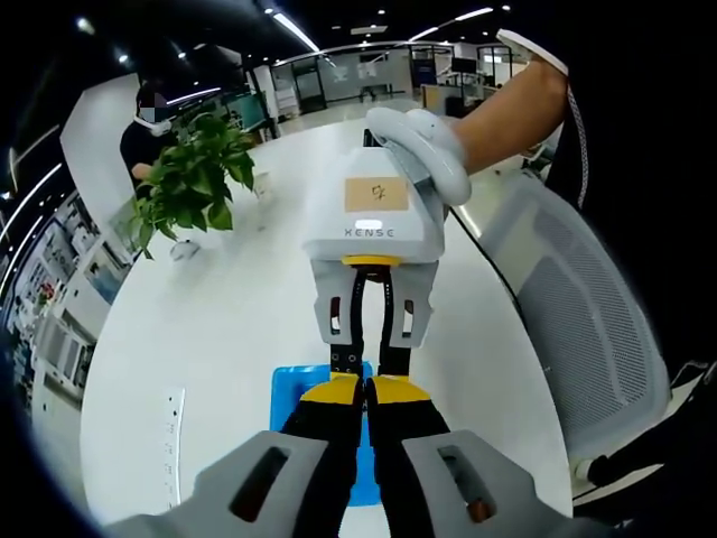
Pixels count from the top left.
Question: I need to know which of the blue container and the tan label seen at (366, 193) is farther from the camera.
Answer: blue container

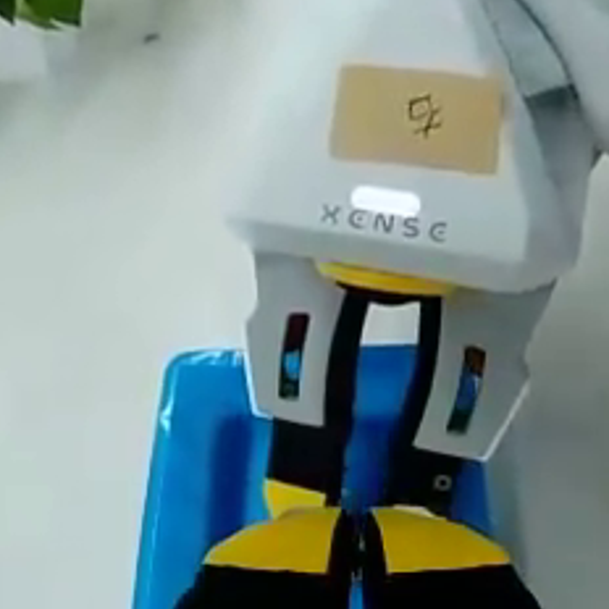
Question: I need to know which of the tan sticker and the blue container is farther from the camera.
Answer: blue container

